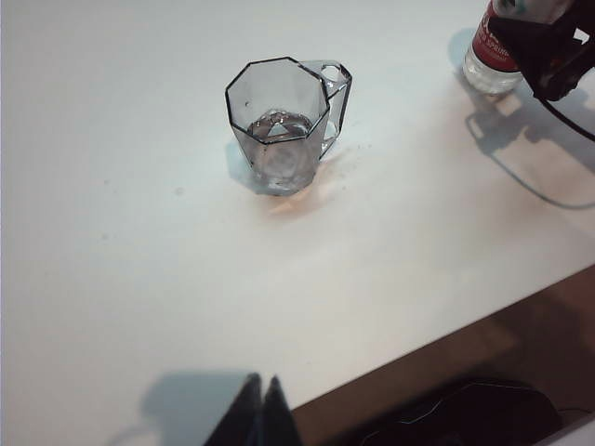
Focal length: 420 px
(1) In the end effector's frame, what displacement reaches the bottle, in inches? Positive means right and up and forward.
Solution: (+7.4, +0.4, +14.8)
(2) What advance is still needed to bring the fingertips level with the mug, in inches?
Solution: 12.3
